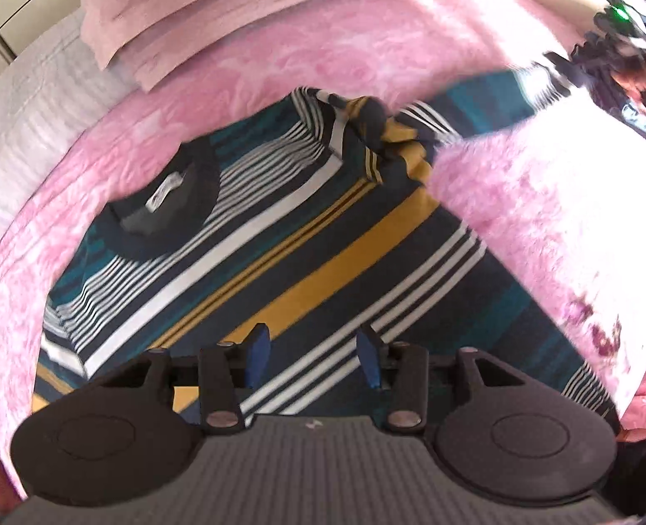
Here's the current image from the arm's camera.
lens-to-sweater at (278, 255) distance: 27 cm
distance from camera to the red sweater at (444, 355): No red sweater in this image
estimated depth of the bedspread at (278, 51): 39 cm
